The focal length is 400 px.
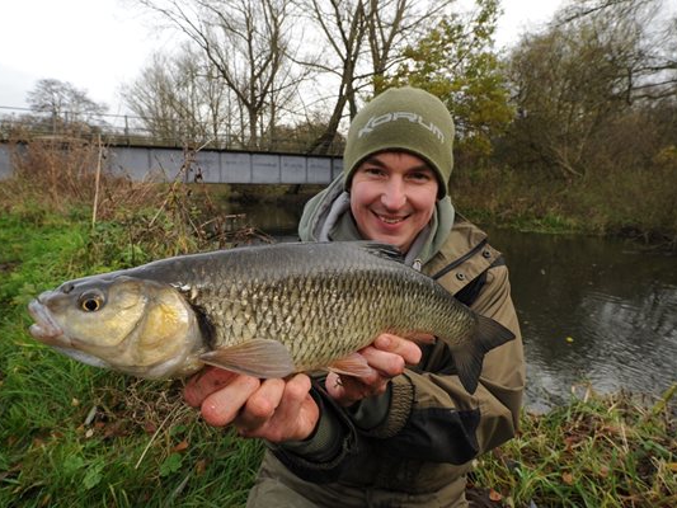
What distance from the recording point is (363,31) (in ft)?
65.6

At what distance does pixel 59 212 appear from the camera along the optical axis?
7598 millimetres

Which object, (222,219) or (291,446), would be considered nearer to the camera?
(291,446)

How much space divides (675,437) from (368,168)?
2958 mm

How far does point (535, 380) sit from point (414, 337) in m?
4.31

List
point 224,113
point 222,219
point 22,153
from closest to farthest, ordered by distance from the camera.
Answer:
1. point 222,219
2. point 22,153
3. point 224,113

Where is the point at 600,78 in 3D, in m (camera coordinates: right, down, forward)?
(8.47, -5.71, 13.44)

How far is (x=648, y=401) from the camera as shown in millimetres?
4580

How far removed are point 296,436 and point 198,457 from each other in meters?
1.24

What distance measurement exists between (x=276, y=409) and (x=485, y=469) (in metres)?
1.78

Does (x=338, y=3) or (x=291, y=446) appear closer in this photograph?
(x=291, y=446)

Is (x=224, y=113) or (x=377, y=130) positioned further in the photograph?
(x=224, y=113)

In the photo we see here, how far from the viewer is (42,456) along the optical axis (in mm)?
2021

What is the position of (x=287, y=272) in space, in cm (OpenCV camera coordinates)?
(-16, 6, 126)

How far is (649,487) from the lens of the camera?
7.69ft

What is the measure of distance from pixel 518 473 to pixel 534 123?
18.4m

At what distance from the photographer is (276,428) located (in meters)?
1.27

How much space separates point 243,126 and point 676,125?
19.7m

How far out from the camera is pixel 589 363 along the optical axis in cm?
570

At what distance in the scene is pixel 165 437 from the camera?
7.49ft

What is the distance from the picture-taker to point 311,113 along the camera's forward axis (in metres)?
22.1

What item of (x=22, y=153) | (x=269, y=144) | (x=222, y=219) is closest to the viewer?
(x=222, y=219)

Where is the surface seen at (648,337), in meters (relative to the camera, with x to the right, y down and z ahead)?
(4.87, 1.31, 6.55)
